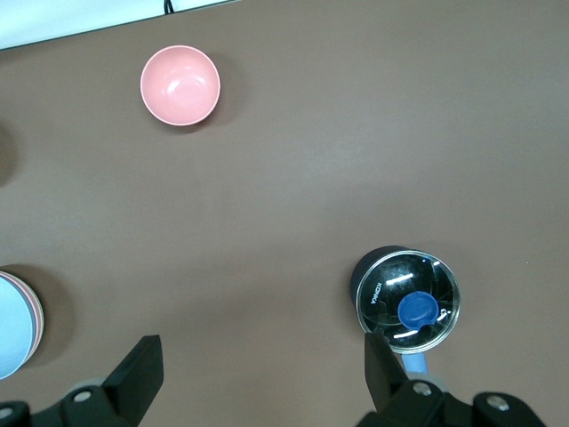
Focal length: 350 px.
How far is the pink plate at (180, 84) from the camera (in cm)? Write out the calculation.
True size: about 13.7 cm
Edges: (140, 85), (220, 85)
Size in the image = 220 - 140 = 80 px
Depth = focal length * true size / size in the image = 350 * 13.7 / 80 = 59.9 cm
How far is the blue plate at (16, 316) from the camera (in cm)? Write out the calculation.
True size: about 13.9 cm
Edges: (17, 288), (17, 369)
Size in the image = 369 - 288 = 81 px
Depth = focal length * true size / size in the image = 350 * 13.9 / 81 = 60.1 cm
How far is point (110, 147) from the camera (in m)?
0.644
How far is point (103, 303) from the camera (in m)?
0.656
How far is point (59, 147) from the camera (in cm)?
64.5
